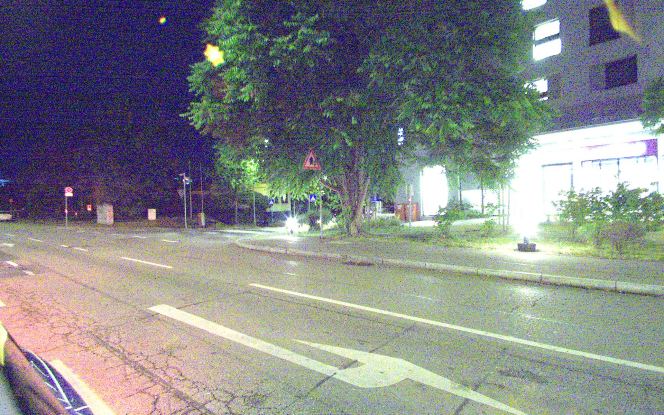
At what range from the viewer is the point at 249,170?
33056 mm

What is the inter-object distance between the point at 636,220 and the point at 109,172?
32.0m

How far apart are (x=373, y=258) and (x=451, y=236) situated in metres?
4.11

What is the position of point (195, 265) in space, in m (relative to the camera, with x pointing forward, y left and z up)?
(8.64, 3.28, -1.44)

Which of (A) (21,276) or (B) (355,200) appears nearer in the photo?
(A) (21,276)

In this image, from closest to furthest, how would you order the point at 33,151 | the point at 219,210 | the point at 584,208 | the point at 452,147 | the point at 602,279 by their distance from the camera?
the point at 602,279
the point at 584,208
the point at 452,147
the point at 219,210
the point at 33,151

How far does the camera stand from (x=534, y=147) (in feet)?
37.1

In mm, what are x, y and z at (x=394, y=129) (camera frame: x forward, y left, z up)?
(10309, -2024, 2242)

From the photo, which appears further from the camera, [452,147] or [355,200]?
[355,200]

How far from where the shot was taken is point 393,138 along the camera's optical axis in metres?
10.5

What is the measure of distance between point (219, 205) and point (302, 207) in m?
20.2

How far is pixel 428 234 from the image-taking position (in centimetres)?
1330

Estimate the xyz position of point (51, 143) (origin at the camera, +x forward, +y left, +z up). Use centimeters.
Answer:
(3653, 2912, 653)

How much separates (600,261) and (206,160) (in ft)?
97.1

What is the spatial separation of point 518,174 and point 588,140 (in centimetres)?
1053

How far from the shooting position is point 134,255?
1057 centimetres

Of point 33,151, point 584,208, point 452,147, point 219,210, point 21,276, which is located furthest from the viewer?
point 33,151

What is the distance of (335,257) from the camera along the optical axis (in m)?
9.26

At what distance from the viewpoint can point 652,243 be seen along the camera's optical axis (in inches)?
357

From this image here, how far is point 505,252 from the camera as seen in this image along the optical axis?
843 centimetres

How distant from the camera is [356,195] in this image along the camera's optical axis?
44.2 feet

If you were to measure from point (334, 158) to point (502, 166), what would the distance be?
5.26 metres

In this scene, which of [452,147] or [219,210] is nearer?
[452,147]
